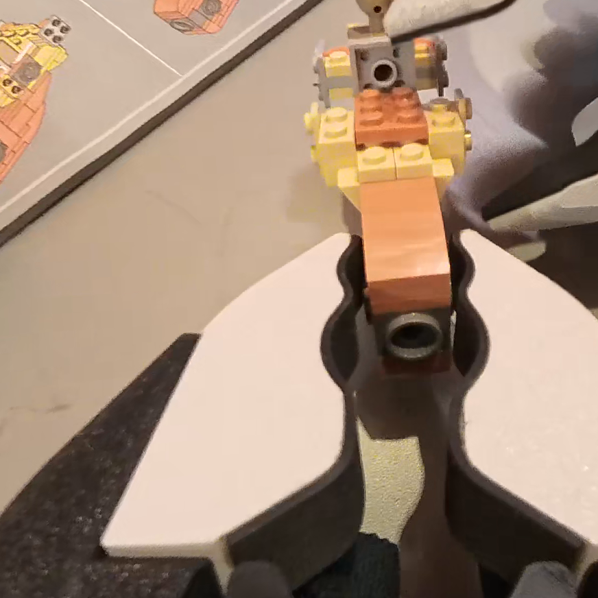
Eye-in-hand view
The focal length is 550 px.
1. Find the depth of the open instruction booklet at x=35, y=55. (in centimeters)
21.6 cm
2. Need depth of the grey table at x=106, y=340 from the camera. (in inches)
6.9 in
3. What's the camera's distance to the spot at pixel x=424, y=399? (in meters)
0.157 m
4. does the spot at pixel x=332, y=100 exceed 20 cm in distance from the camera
No
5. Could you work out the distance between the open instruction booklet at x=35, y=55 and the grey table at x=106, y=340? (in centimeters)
11.2 cm
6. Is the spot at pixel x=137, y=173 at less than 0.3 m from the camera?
Yes
